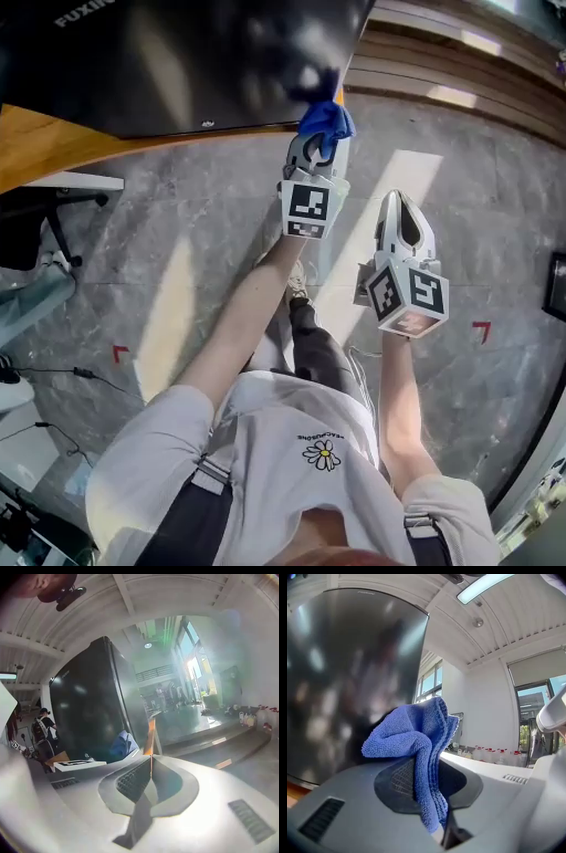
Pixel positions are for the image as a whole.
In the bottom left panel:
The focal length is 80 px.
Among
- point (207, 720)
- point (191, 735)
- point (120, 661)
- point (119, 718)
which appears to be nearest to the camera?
point (119, 718)

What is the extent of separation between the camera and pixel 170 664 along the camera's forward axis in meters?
5.40

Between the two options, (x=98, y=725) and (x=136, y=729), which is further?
(x=136, y=729)

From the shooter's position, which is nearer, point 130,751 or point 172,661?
point 130,751

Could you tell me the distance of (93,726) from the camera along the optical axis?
0.28 m

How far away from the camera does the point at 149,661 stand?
5.64 meters

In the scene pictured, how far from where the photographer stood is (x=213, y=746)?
87.4cm

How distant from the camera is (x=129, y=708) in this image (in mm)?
333

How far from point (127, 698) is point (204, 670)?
4019mm

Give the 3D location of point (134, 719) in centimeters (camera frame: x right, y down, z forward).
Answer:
(-2.1, 2.8, 36.5)

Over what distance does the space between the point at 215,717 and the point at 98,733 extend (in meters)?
2.42

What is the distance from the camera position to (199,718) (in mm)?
1875

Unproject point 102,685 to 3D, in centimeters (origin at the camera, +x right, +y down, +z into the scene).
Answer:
(-12.2, -9.0, 25.4)

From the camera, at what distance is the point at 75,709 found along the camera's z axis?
28.3 cm

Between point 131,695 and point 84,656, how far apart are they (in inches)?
9.92

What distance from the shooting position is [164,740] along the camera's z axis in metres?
1.42

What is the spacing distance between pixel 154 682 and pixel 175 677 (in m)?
1.59
